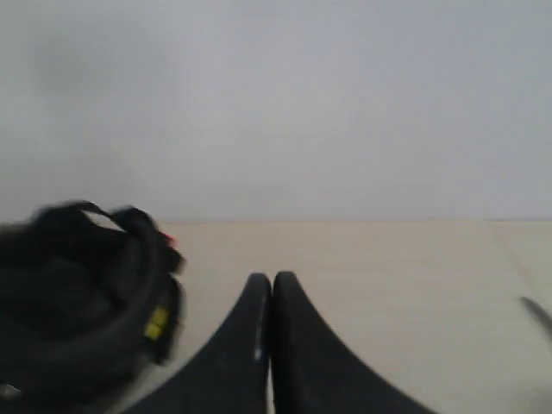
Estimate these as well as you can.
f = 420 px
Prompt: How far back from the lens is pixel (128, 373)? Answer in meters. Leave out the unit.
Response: 0.317

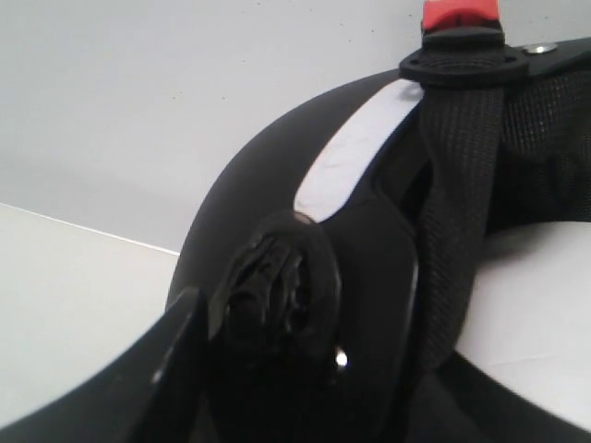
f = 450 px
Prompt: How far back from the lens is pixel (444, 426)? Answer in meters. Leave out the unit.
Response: 0.068

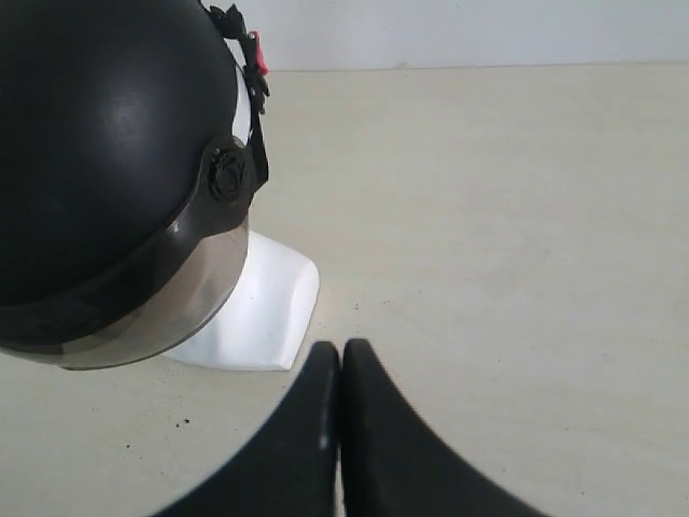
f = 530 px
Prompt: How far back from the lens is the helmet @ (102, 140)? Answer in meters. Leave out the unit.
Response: 0.275

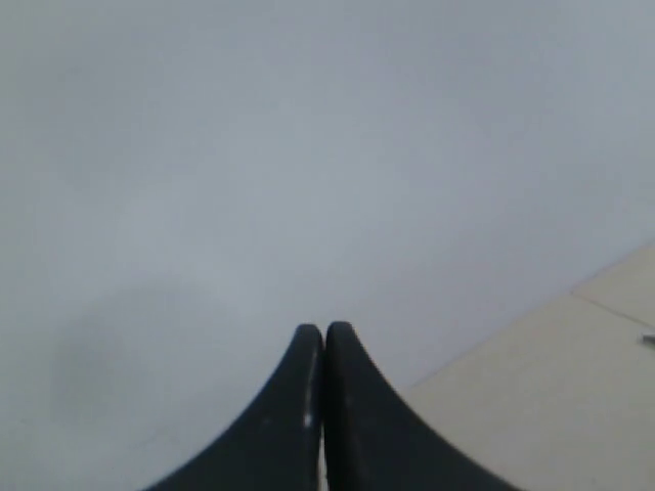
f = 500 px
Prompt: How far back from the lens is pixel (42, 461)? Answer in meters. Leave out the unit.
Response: 0.648

